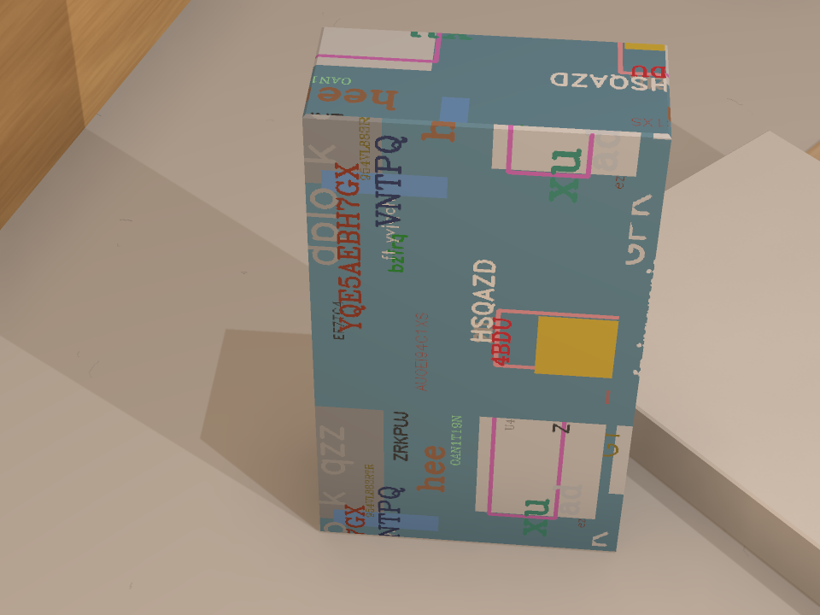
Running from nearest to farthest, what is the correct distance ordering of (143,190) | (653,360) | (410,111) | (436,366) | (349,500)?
(410,111)
(436,366)
(349,500)
(653,360)
(143,190)

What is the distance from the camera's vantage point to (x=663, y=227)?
623 millimetres

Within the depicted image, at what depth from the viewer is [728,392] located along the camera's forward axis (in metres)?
0.562

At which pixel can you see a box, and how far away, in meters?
(480, 279), 0.471 meters

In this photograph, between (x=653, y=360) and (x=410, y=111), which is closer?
(x=410, y=111)

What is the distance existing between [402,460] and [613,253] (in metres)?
0.103

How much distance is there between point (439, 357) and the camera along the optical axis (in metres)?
0.492

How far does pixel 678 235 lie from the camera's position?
0.620 metres

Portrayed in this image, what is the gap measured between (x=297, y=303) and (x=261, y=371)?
0.119 ft

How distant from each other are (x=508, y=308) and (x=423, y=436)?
0.058 meters

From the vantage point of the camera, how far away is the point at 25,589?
20.92 inches

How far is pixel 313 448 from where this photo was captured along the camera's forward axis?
0.575m

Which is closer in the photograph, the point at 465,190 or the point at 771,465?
the point at 465,190

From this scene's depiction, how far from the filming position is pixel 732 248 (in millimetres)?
614

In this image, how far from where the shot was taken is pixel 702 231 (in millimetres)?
621

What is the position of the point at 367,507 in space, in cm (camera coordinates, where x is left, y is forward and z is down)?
(1.3, 53.8, 6.2)

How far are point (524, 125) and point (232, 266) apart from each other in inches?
8.97

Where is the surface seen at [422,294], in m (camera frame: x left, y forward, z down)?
(-0.003, 0.476, -0.004)
